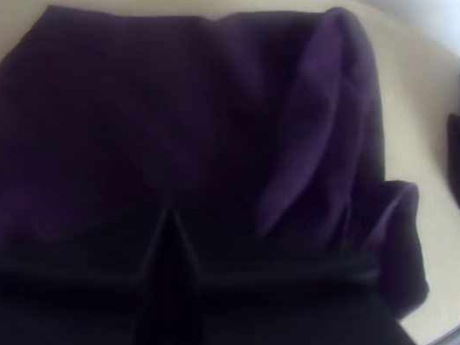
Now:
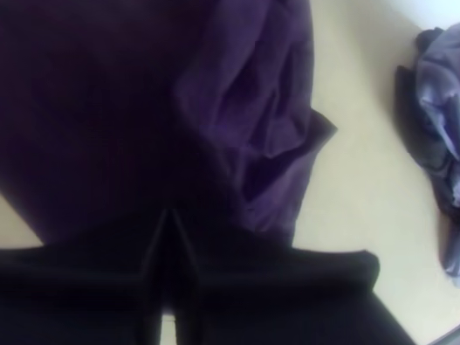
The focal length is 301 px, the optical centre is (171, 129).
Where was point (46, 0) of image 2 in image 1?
[73, 82]
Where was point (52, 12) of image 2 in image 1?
[82, 100]
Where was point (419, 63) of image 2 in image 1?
out of view
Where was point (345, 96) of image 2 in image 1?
[403, 162]
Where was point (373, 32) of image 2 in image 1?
[423, 77]
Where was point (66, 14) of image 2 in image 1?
[99, 103]
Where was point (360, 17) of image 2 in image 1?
[409, 61]
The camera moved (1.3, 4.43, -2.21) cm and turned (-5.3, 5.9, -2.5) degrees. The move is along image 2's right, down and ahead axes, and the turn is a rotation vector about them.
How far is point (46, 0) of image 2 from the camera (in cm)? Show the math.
Same point in image 1: (73, 82)
Lens distortion: too large to triangulate
Depth by eye ≈ 18.4 cm
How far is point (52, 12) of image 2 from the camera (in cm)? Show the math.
Same point in image 1: (82, 100)
Lens distortion: too large to triangulate
Depth by eye ≈ 17.9 cm
